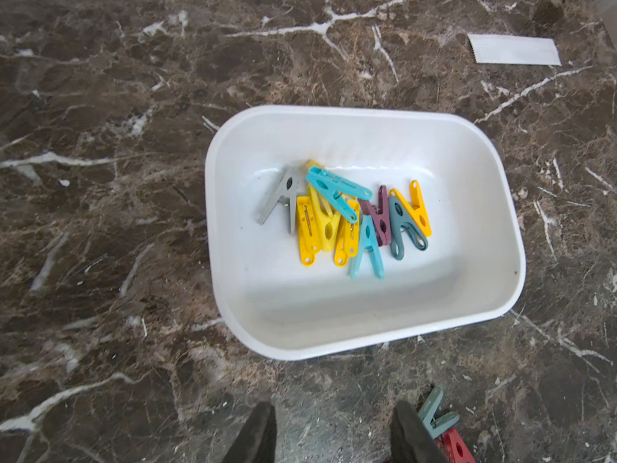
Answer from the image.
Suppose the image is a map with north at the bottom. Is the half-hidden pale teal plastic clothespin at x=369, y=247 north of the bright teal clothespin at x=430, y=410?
no
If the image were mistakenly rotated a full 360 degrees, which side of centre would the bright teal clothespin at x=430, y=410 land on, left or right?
right
